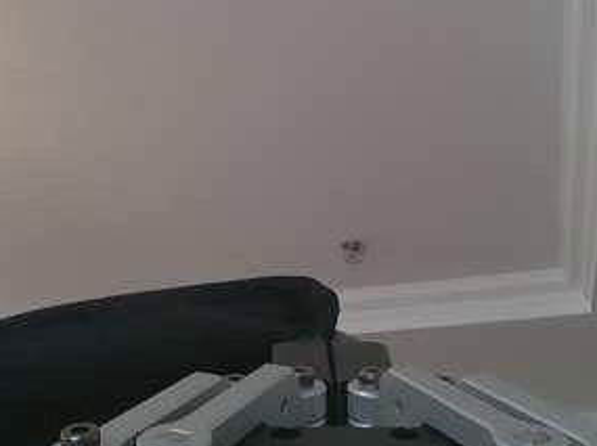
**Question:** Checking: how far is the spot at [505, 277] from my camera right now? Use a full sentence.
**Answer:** The distance between the lens and the spot at [505, 277] is 2.11 m.

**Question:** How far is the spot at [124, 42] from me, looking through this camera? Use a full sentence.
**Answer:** The spot at [124, 42] sits 1.54 m from the camera.

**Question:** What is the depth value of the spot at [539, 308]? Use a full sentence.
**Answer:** The spot at [539, 308] sits 2.12 m from the camera.

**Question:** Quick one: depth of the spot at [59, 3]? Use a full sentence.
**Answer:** The estimated depth of the spot at [59, 3] from the camera is 1.46 m.

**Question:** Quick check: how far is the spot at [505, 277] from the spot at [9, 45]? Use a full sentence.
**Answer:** Between the spot at [505, 277] and the spot at [9, 45], the distance is 1.31 m.

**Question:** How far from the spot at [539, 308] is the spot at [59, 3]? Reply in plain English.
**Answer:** Straight-line distance, the spot at [59, 3] to the spot at [539, 308]: 1.39 m.

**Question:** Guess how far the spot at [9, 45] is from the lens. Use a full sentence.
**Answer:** Measured from the camera, the spot at [9, 45] is 1.54 m away.

